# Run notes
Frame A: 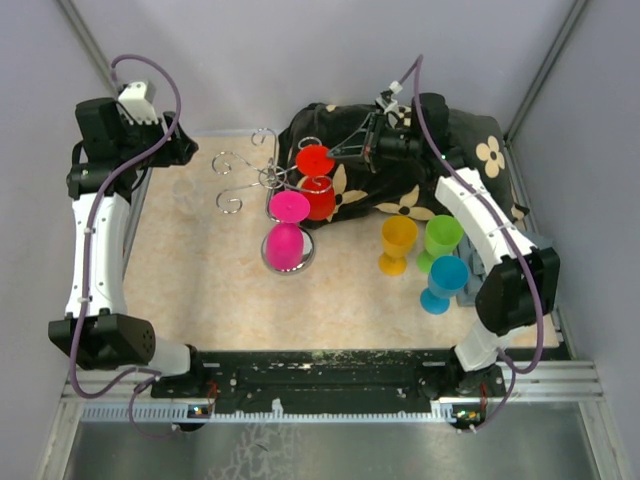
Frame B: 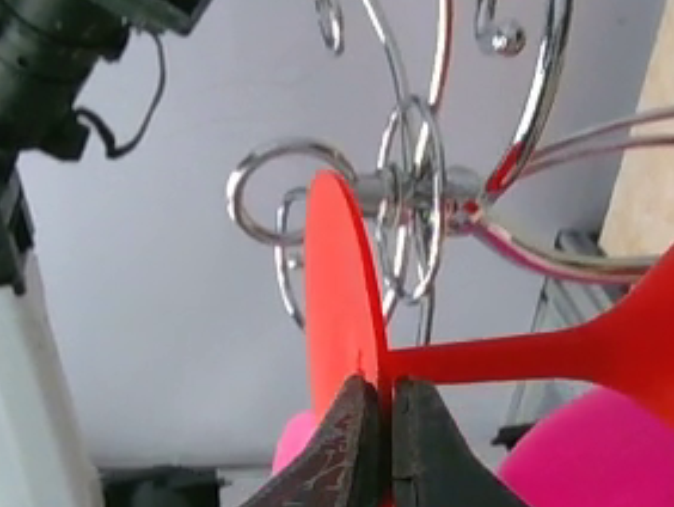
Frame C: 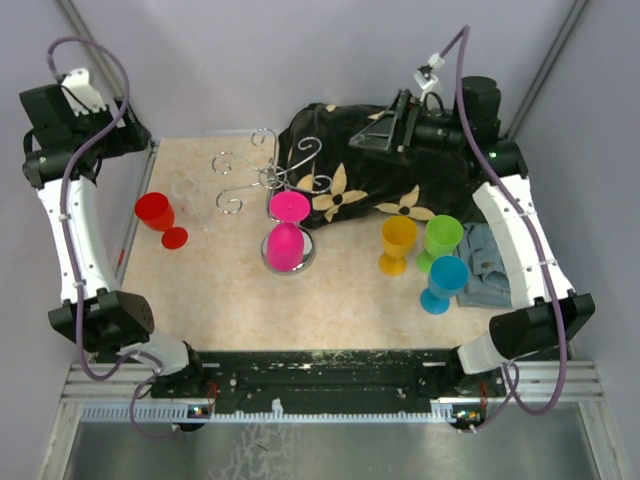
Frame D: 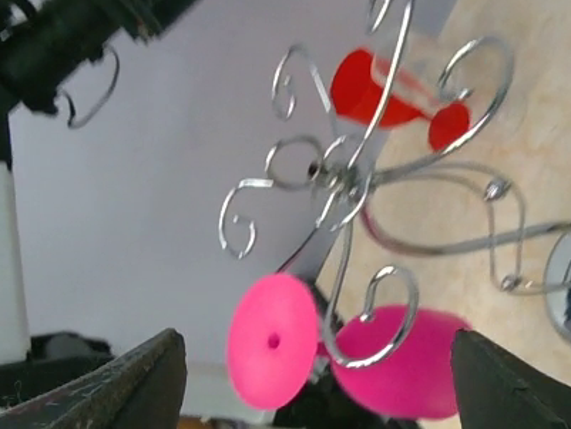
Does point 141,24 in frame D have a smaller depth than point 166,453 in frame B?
Yes
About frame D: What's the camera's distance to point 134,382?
About 10.8 centimeters
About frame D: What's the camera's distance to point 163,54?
About 76.0 centimeters
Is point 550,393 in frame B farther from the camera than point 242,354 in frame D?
Yes
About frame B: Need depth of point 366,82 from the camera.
About 78.4 centimeters
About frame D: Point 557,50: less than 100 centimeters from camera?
Yes
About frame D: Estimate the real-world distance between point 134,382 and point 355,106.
About 56.8 centimeters
